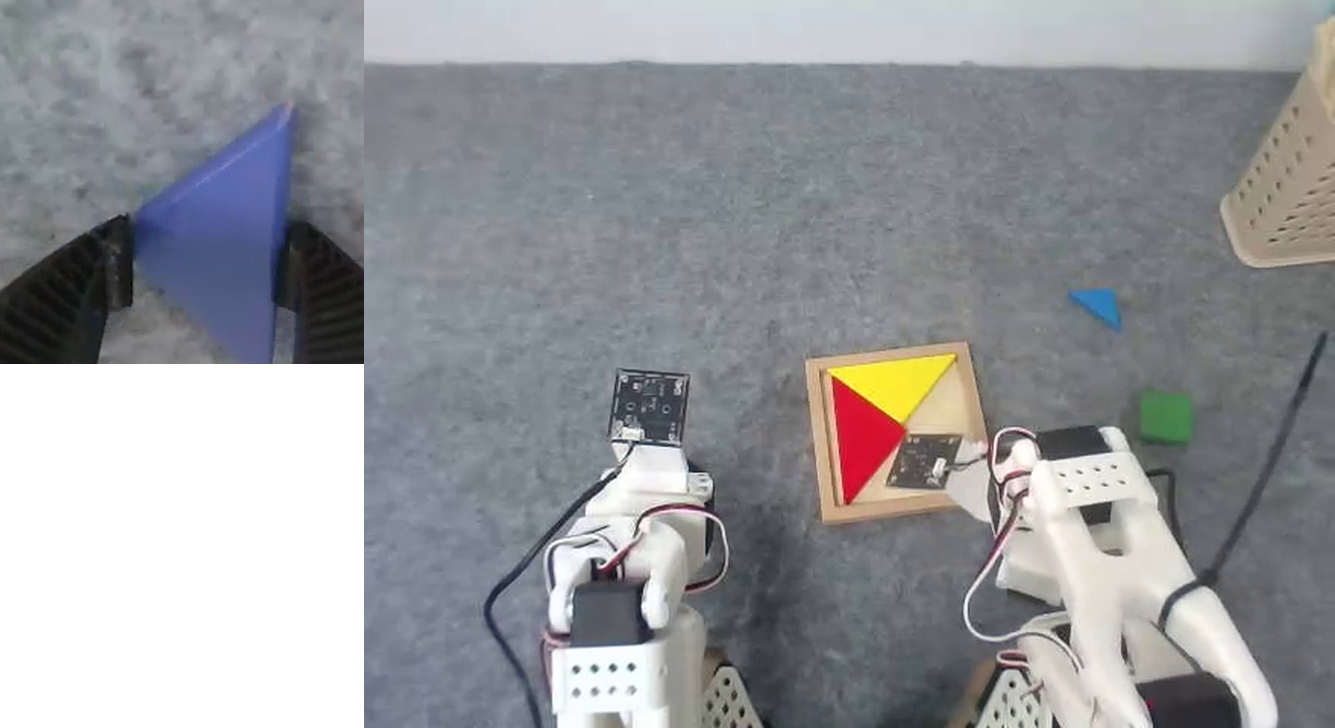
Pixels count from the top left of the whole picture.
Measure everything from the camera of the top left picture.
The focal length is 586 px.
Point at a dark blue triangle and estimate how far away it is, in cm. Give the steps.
Location: (220, 226)
Edges: (135, 232), (282, 242)
Span in pixels = √((282 - 135)² + (242 - 232)²) = 147 px
Physical span ≈ 3.1 cm
Distance from the camera = focal length · physical span / span in pixels = 586 · 3.1 / 147 = 12.4 cm
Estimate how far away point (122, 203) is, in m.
0.127
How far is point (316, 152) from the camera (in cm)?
11.1
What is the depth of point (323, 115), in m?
0.108
